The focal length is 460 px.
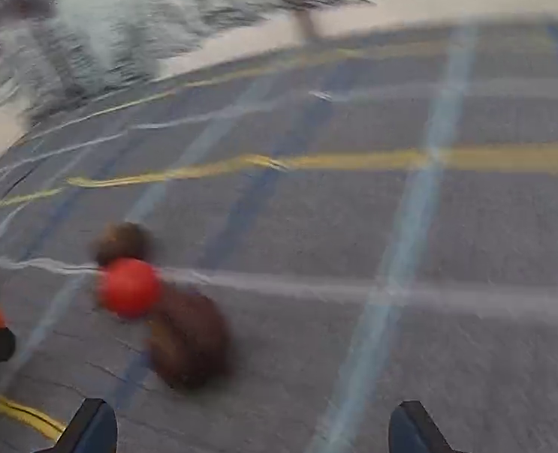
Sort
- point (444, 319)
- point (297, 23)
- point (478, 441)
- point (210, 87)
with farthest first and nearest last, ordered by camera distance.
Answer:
point (297, 23)
point (210, 87)
point (444, 319)
point (478, 441)

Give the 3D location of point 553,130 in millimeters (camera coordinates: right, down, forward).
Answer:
(178, -67, 259)

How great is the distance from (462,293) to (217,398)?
11.3 cm

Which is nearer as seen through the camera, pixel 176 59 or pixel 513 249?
pixel 513 249

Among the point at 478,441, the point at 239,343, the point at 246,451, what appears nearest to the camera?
the point at 478,441

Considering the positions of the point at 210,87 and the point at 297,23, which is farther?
the point at 297,23

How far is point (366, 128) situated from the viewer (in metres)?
0.33

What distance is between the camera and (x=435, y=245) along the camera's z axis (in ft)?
0.70

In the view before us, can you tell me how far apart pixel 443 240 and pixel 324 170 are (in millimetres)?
106

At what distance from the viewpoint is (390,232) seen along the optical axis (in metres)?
0.23

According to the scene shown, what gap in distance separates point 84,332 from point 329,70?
0.35m

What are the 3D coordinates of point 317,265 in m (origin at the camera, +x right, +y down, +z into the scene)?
(0.019, 0.019, 0.229)

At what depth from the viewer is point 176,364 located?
0.18m

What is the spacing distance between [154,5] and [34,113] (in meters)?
0.42

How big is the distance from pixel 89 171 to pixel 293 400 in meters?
0.37

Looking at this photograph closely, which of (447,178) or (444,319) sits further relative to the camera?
(447,178)

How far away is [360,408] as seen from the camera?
159 mm

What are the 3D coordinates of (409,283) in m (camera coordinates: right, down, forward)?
(0.059, 0.024, 0.200)

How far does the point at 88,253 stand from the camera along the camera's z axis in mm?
317

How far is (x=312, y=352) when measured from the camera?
0.19 meters

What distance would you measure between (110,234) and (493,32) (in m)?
0.43

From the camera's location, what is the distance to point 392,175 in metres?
0.27

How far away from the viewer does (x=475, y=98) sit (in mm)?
319
